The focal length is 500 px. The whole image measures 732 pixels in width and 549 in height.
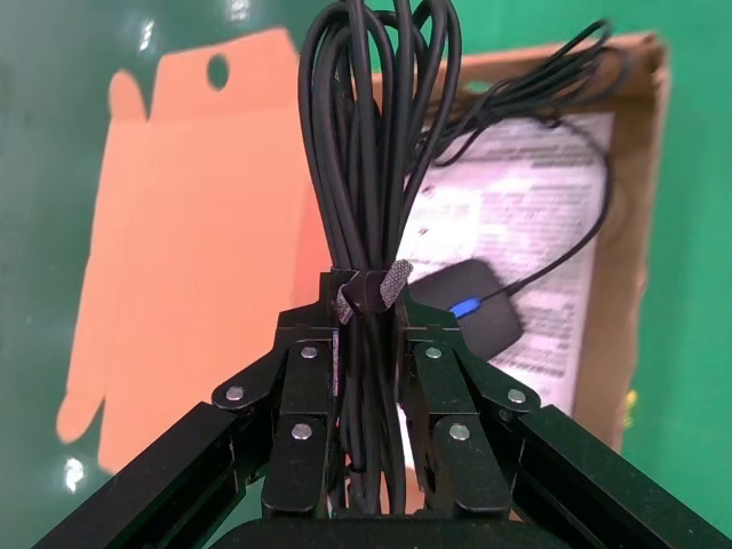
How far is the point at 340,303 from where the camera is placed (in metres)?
0.14

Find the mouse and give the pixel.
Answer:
(472, 315)

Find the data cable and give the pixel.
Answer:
[375, 137]

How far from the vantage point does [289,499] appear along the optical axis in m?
0.08

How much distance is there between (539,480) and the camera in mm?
99

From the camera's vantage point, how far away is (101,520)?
0.236 ft

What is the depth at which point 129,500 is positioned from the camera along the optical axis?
76 millimetres

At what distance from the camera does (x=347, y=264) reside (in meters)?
0.15

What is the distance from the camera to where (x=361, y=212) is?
148mm
